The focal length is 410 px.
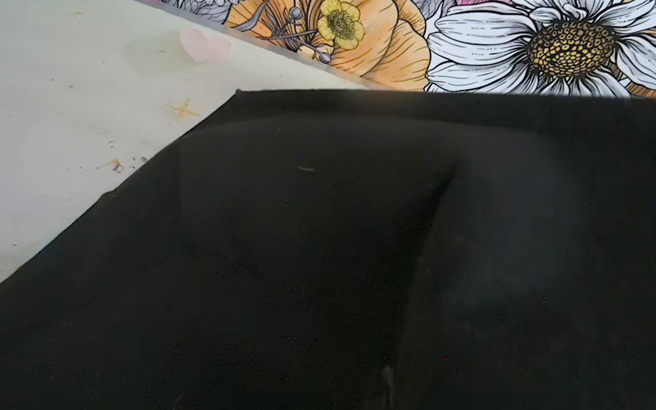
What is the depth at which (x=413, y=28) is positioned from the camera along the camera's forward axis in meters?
0.48

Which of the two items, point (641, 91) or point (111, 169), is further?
point (641, 91)

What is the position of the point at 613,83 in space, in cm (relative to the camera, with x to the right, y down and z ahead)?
(38.4, -15.2, 47.8)

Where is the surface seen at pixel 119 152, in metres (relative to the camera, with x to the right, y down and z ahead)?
(-0.169, -0.043, 0.375)

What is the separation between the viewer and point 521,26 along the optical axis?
446 millimetres

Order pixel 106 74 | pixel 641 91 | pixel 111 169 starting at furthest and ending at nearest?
pixel 641 91 > pixel 106 74 > pixel 111 169

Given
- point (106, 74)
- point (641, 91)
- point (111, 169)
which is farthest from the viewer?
point (641, 91)

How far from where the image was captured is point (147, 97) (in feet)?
1.35

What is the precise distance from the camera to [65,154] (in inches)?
14.30

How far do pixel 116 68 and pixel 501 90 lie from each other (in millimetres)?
447

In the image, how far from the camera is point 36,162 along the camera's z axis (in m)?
0.35

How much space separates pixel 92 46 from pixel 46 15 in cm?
5.2

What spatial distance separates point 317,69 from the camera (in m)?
0.53

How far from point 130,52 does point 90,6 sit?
7.1cm

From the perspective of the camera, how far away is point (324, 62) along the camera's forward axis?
537 mm

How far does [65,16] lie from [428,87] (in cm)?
40.3

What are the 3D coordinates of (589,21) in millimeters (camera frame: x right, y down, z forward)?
(313, -206, 425)

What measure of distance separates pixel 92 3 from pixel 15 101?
0.14m

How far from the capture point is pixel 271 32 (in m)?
0.52

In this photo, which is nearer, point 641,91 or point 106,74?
point 106,74

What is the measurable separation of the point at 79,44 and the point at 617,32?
1.915 feet

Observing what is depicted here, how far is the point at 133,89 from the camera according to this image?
41.3 cm
